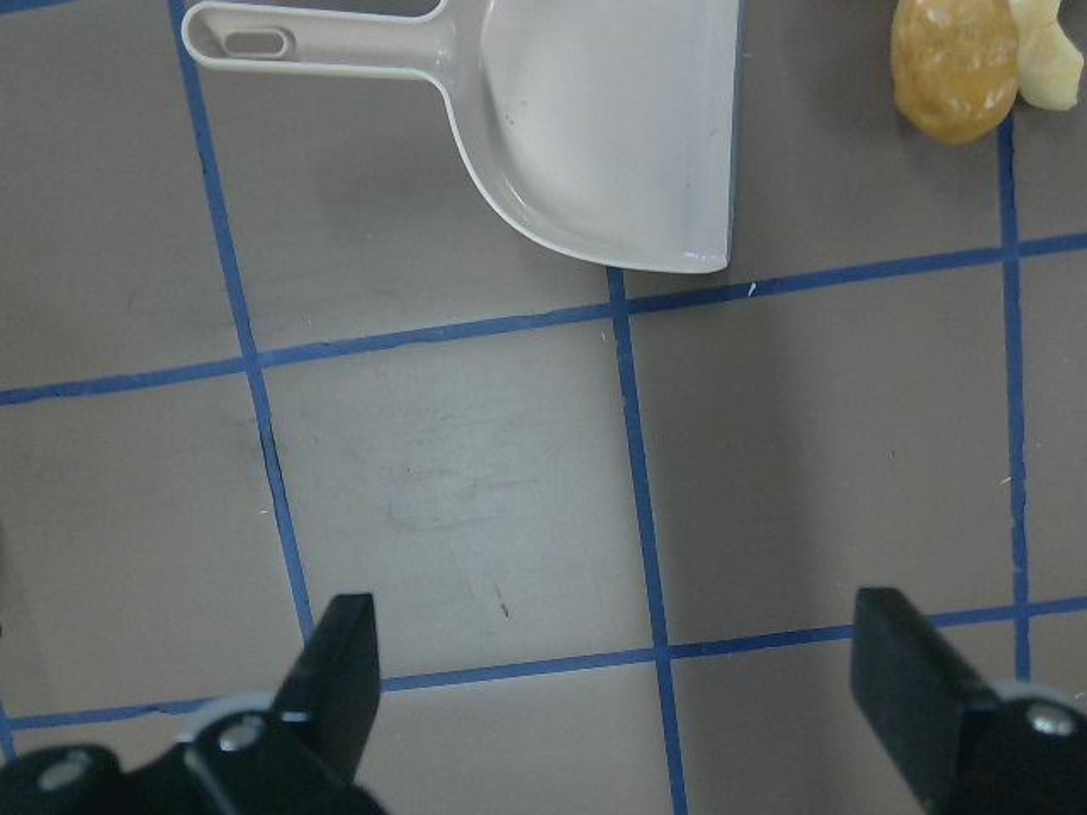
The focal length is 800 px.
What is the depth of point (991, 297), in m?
0.486
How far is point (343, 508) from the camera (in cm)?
52.9
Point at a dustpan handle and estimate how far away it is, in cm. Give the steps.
Location: (225, 34)
Edges: (184, 40), (452, 40)
Span in pixels = 452 - 184 = 268 px
Real span ≈ 13.7 cm
Distance = focal length * real span / span in pixels = 800 * 13.7 / 268 = 40.9 cm
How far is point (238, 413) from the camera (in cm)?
51.8
